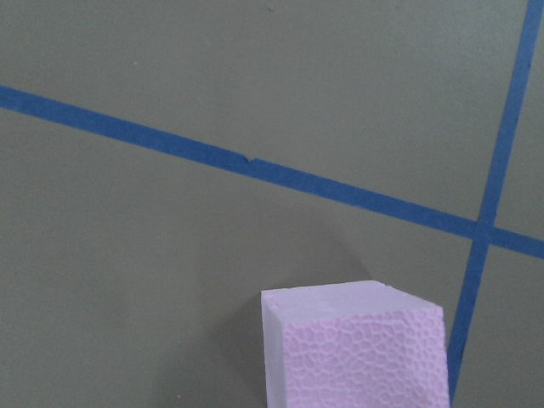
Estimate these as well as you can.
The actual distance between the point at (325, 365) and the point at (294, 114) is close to 118 mm.
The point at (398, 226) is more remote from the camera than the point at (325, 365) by 70 mm.
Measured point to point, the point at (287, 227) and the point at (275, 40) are 93 mm apart.
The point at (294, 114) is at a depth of 196 mm.
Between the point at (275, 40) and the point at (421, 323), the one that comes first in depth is the point at (421, 323).
